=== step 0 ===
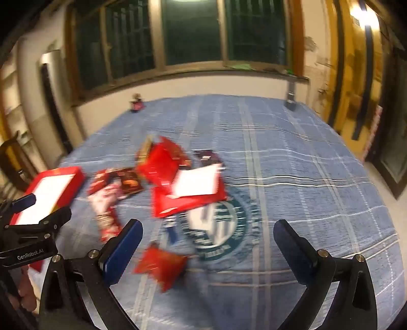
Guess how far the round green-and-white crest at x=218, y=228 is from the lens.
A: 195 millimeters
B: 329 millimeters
A
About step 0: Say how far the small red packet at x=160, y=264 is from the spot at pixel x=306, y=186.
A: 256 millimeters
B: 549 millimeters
A
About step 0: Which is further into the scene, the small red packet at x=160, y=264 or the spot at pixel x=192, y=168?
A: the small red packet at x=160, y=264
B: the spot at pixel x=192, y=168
B
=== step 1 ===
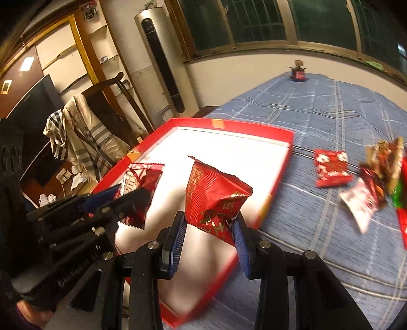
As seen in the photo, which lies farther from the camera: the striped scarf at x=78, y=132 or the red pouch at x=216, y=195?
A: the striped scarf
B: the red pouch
A
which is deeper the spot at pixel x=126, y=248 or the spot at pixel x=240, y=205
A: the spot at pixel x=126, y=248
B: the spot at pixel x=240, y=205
A
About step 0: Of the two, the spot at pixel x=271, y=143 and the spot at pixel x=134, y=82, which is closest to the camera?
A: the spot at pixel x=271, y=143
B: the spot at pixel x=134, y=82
A
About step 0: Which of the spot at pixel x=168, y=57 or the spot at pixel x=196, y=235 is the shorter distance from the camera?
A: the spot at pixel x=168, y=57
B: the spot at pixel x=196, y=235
B
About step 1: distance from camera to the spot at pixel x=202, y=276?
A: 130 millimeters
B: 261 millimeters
A
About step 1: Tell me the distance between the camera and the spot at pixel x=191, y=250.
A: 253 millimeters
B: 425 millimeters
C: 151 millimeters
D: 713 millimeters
C
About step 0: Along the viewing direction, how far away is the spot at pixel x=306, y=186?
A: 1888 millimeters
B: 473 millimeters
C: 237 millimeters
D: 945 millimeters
C
